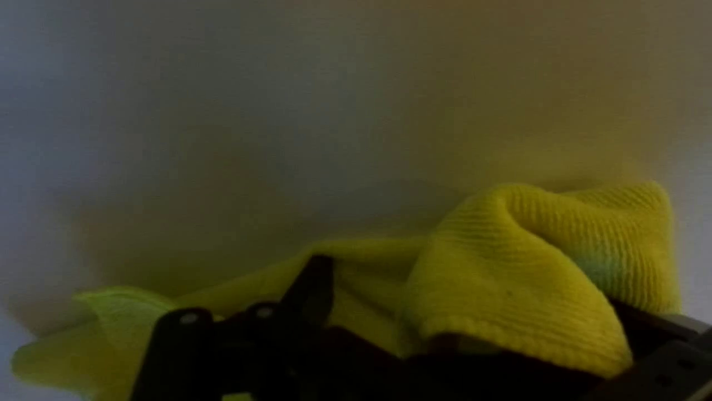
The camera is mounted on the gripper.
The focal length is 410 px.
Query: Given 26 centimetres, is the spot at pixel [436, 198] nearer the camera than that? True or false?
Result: True
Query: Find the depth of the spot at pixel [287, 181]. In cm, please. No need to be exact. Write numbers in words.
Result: Thirteen centimetres
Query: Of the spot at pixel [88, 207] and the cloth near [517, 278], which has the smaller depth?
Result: The cloth near [517, 278]
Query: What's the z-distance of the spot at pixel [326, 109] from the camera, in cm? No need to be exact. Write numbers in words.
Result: Twelve centimetres
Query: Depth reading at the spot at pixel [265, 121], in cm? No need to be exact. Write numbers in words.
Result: Twelve centimetres
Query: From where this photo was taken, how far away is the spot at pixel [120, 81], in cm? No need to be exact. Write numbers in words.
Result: Twelve centimetres
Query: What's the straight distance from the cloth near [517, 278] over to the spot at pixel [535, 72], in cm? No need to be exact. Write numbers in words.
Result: Six centimetres
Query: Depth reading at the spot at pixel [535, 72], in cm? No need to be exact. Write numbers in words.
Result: Eleven centimetres
